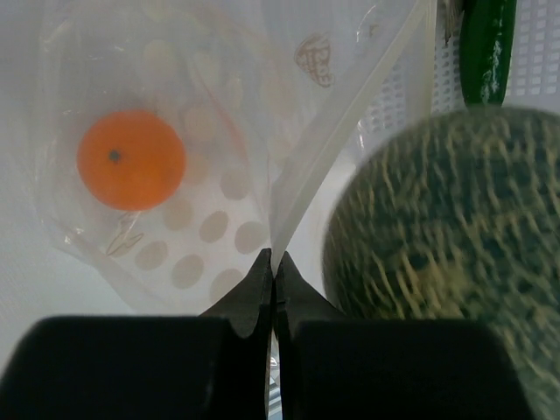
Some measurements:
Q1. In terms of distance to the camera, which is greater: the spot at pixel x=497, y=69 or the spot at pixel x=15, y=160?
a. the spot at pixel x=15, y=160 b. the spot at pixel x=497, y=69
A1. b

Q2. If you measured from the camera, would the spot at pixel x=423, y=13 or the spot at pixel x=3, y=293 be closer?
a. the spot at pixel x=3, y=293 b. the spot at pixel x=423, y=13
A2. a

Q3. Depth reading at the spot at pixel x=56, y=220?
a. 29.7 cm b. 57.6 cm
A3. a

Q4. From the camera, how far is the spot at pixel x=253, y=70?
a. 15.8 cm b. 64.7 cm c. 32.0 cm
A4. c

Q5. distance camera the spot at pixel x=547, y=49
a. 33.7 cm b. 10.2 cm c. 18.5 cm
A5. a

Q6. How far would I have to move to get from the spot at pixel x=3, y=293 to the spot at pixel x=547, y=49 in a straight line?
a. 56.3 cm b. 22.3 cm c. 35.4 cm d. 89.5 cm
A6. a

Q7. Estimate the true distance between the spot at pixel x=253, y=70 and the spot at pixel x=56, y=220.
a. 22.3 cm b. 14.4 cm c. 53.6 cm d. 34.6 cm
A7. a

